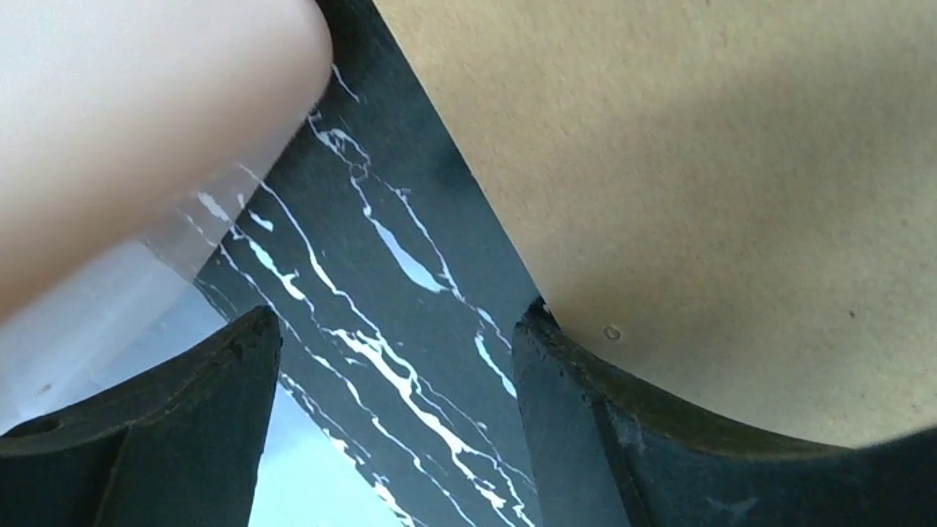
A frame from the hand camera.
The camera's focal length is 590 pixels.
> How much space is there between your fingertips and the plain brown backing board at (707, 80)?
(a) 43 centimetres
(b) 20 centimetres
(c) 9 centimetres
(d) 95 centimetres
(c) 9 centimetres
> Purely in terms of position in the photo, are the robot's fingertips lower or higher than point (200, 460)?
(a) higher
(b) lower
(a) higher
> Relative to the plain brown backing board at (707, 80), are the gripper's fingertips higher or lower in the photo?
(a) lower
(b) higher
(a) lower
